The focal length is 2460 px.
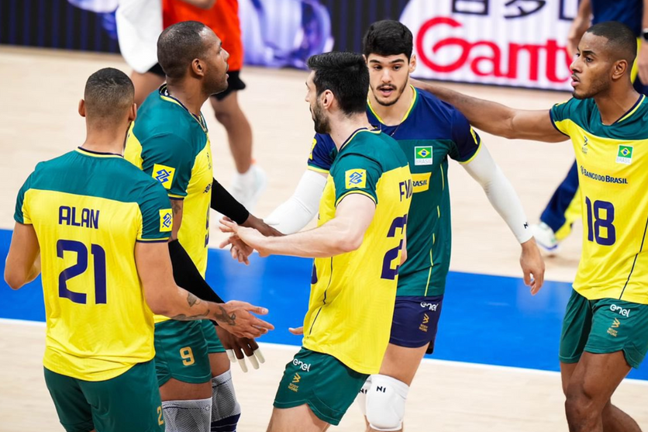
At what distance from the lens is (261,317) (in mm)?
13773

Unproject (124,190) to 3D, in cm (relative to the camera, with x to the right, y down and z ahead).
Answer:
(-63, -8, 773)

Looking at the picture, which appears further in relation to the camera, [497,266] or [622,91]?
[497,266]

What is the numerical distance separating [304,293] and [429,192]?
5.06m

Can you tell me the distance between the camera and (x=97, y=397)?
7924 mm

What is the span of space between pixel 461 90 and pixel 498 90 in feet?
2.07

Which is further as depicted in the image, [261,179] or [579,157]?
[261,179]

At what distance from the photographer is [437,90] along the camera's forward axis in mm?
10917

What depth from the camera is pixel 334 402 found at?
8.49 m

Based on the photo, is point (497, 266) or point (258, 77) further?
point (258, 77)

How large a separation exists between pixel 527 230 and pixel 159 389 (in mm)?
2430

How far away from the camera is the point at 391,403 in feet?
30.9

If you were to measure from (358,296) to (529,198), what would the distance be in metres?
10.3

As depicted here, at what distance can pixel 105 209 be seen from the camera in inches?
303

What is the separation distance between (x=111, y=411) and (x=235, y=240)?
1.15 meters

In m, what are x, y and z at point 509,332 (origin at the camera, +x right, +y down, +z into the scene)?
(1.07, 0.67, 14.15)

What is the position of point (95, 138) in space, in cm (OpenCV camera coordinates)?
(-73, -25, 789)

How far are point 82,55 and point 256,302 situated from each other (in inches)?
474

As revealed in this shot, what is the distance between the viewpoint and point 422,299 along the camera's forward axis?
32.3 feet

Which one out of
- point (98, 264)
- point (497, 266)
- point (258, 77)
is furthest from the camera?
point (258, 77)

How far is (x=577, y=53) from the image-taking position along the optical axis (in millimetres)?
10171

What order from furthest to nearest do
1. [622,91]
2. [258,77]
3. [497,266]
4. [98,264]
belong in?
[258,77] > [497,266] > [622,91] > [98,264]

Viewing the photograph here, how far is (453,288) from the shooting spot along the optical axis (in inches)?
609
